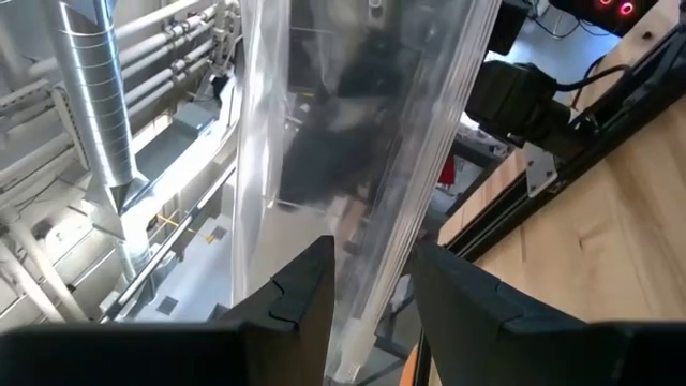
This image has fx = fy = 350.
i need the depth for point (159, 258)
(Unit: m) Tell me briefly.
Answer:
Approximately 3.6 m.
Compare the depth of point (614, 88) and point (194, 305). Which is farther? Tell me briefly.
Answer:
Point (194, 305) is further away.
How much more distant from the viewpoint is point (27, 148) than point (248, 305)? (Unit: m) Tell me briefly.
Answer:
Roughly 2.2 m.
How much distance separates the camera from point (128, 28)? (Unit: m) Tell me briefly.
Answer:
It's roughly 2.5 m from the lens.
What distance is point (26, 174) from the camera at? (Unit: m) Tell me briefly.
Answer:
Point (26, 174) sits about 2.3 m away.
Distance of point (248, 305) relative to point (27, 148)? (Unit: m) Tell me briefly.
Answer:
Estimated: 3.0 m.
